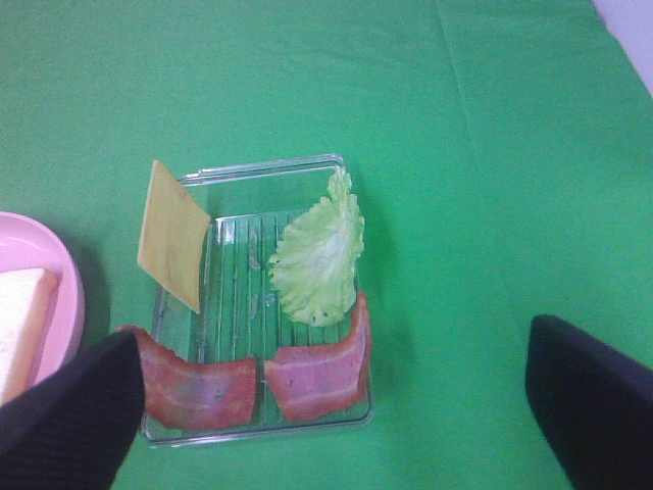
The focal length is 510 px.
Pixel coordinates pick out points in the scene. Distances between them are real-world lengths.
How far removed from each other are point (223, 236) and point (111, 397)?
1.042 ft

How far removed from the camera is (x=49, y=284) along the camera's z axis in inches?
15.30

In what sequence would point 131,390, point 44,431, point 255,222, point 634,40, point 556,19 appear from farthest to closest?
point 556,19 → point 634,40 → point 255,222 → point 131,390 → point 44,431

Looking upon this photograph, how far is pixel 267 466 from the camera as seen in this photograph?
0.322 metres

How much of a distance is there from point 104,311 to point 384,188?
241 mm

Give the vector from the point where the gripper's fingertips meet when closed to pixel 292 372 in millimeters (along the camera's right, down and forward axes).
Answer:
(-24, 68, 227)

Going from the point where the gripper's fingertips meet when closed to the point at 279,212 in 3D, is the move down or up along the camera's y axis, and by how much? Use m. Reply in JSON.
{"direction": "up", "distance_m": 0.043}

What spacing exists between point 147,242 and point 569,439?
279mm

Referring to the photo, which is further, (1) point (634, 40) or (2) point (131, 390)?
(1) point (634, 40)

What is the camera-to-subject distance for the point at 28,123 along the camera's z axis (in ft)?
1.678

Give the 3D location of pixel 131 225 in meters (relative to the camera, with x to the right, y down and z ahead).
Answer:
(-0.165, -0.001, 0.433)

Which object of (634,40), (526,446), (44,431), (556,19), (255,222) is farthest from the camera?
(556,19)

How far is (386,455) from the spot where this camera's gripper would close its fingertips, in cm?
23.0

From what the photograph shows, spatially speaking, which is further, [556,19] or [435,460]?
[556,19]

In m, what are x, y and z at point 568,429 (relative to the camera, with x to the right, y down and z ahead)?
(0.049, 0.041, 0.104)

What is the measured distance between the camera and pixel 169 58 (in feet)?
1.795

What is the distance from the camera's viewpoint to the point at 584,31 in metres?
0.512

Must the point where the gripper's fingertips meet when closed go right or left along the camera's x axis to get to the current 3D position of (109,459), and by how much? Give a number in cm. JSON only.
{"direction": "left", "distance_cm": 4.3}

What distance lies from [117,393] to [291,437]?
0.246 metres

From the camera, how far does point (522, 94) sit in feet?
1.555

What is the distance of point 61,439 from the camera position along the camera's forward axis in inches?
3.41

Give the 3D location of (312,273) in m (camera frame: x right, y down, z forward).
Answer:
(-0.011, 0.035, 0.380)

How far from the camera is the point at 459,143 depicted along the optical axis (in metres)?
0.450

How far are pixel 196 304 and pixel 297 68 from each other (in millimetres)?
271

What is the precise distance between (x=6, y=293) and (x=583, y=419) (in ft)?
1.303

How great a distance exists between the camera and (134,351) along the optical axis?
0.115 meters
